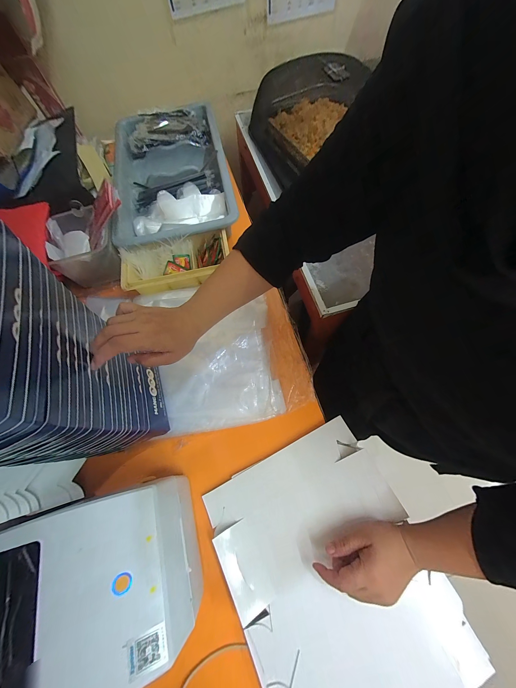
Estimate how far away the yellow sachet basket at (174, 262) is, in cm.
53.0
